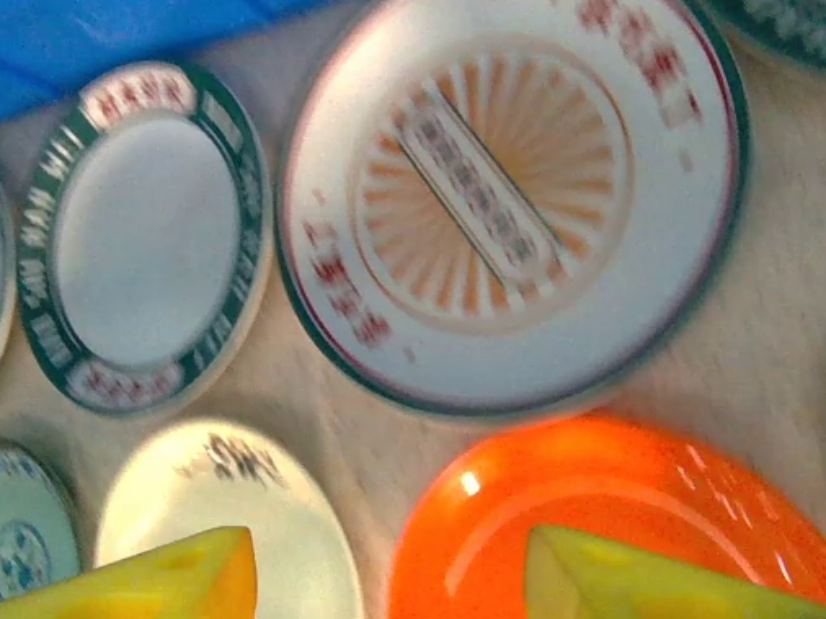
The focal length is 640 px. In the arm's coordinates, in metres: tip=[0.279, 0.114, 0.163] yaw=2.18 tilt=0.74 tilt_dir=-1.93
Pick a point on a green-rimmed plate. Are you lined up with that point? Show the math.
Green-rimmed plate: pixel (150, 258)
Spot straight below the gripper: (579, 468)
Offset right in the image ≈ -0.211 m
Offset up in the image ≈ 0.097 m
Image right, in the arm's axes = (cos(yaw), sin(yaw)) = (cos(2.18), sin(2.18)) = (-0.572, 0.820)
Image up, in the arm's axes = (-sin(yaw), cos(yaw)) = (-0.820, -0.572)
Move = offset right × image right + offset up × image up = -0.211 × (-0.572, 0.820) + 0.097 × (-0.820, -0.572) = (0.041, -0.229) m
Goal = tip + move = (0.279, 0.114) + (0.041, -0.229) = (0.320, -0.115) m
Distance to move = √(0.041² + (-0.229)²) = 0.233 m
Lined up (within 0.02 m)? 0.233 ≥ 0.02, so no
